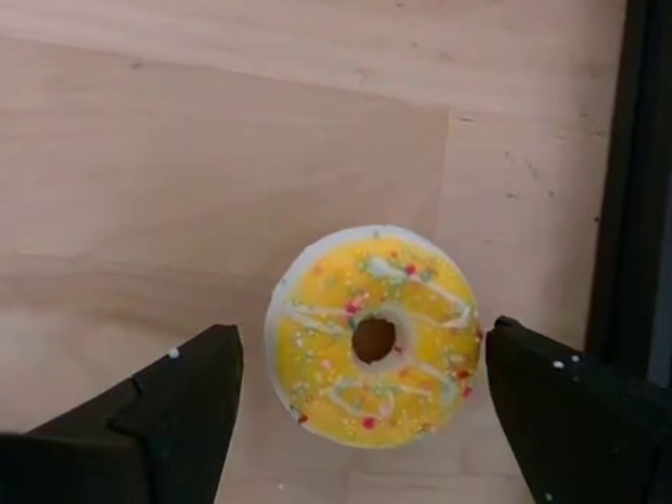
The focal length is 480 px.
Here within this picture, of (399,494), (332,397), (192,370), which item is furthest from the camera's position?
(399,494)

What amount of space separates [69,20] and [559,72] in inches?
4.73

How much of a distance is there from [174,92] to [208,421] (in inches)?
2.88

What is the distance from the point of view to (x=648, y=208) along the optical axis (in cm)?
12.1

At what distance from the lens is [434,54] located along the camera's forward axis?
12.1 centimetres

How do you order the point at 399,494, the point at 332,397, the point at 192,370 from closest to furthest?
the point at 192,370 < the point at 332,397 < the point at 399,494

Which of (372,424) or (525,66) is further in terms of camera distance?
(525,66)

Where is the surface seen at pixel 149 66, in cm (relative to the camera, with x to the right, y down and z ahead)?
(-4.3, -4.2, 10.8)

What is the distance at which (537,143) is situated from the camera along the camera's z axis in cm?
12.7

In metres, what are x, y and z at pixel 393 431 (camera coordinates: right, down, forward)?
(0.012, 0.039, 0.103)

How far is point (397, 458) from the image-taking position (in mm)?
121

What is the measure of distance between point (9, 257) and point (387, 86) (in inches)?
3.77

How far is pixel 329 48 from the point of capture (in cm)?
11.6

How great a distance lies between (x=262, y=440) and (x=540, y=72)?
0.117 meters

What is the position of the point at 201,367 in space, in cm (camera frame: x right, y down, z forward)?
(-2.2, 1.9, 7.7)

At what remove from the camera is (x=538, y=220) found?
127 mm

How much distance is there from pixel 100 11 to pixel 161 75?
0.019 m

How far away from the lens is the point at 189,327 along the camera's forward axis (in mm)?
111

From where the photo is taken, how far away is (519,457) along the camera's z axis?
92 millimetres

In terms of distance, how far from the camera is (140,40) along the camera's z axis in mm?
108

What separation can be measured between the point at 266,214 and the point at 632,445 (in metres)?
0.082

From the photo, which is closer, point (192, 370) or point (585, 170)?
point (192, 370)
